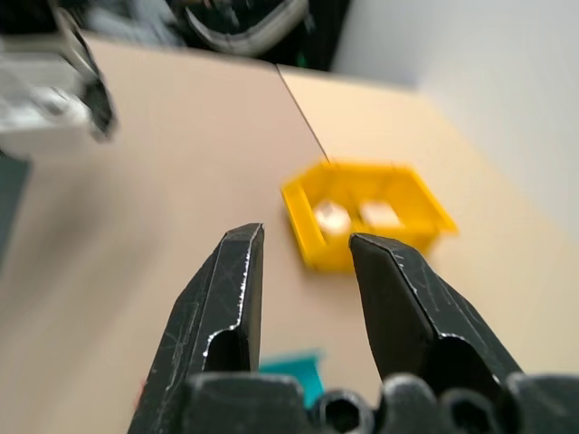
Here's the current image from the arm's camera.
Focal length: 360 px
Give me the depth of the spot at pixel (255, 355). Answer in cm. Roughly is fine.
7

How far off is the spot at pixel (204, 382) from the spot at pixel (393, 281)? Answer in cm. Roughly is fine.
4

Compute the depth of the spot at pixel (204, 382) in camera coordinates. Answer in cm. Roughly is fine.
5

Say whether the spot at pixel (362, 177) is located less than 100 centimetres from the camera that shot this.
Yes

